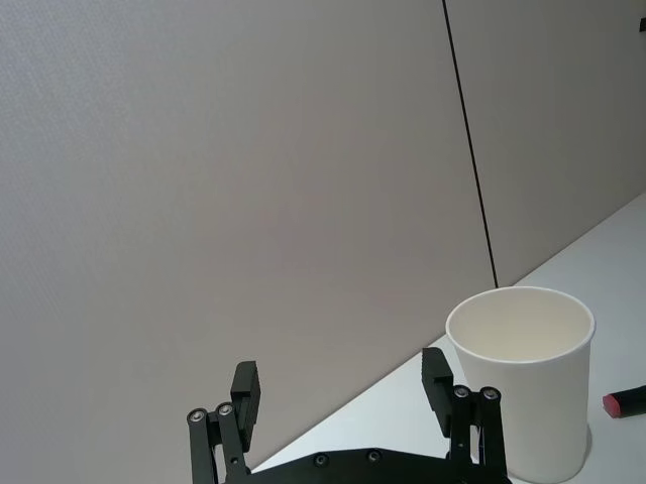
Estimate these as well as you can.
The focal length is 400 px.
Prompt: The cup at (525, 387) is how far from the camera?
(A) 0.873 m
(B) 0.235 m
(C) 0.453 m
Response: (B) 0.235 m

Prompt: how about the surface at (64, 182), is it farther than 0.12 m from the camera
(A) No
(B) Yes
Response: (B) Yes

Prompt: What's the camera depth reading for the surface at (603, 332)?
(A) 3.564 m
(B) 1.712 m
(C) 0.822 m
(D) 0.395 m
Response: (D) 0.395 m

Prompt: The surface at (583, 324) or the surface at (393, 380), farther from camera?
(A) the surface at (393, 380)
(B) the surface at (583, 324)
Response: (A) the surface at (393, 380)

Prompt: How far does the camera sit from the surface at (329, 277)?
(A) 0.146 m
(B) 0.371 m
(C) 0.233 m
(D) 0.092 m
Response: (B) 0.371 m

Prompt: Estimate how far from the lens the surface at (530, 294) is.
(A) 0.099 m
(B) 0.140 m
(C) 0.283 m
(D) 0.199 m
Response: (C) 0.283 m

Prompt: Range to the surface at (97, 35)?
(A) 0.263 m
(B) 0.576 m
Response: (A) 0.263 m

